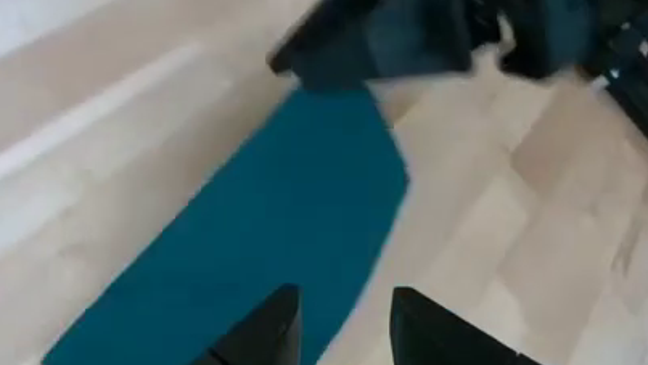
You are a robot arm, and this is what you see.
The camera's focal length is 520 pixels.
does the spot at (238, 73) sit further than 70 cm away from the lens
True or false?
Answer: false
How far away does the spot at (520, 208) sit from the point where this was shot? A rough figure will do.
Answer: 46 cm
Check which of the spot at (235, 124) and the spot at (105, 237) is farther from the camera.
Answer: the spot at (235, 124)
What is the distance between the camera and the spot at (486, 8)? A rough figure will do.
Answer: 24 cm
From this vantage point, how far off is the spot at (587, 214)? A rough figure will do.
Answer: 50 cm
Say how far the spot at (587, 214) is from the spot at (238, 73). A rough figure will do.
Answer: 35 cm
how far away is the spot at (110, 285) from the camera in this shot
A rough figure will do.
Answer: 28 cm
